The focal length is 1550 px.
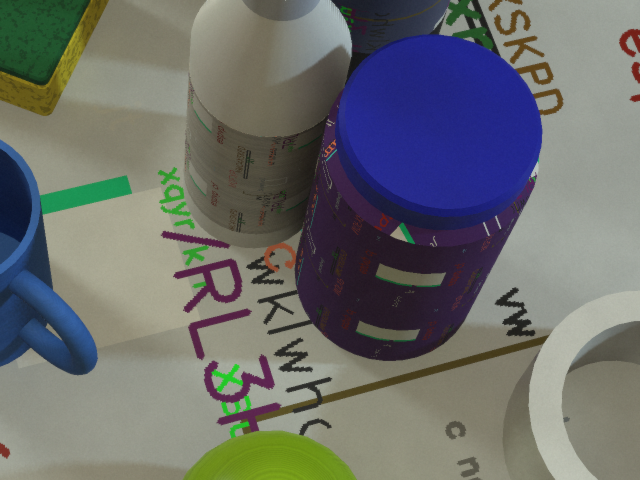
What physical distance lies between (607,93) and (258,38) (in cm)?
23.6

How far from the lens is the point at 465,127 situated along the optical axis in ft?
1.75

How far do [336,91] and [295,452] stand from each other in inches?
5.22

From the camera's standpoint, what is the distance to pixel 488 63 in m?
0.55

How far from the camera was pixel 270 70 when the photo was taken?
0.54 meters

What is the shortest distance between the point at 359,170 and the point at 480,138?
4.4 cm

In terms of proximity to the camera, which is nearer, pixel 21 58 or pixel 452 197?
pixel 452 197

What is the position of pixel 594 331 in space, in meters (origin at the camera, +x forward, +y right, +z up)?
(0.613, 0.109, -0.036)

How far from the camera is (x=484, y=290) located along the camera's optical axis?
0.67 m

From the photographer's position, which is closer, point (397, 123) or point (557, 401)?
point (397, 123)

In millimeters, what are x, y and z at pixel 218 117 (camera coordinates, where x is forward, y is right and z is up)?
(570, -37, 45)

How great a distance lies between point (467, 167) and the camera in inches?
20.75

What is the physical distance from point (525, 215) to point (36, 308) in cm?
23.2

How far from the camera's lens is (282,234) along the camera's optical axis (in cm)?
65.9

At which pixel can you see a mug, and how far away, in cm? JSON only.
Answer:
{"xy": [26, 282], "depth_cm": 56.5}

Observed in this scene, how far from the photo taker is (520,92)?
1.776 feet

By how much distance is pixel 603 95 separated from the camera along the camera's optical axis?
28.11 inches
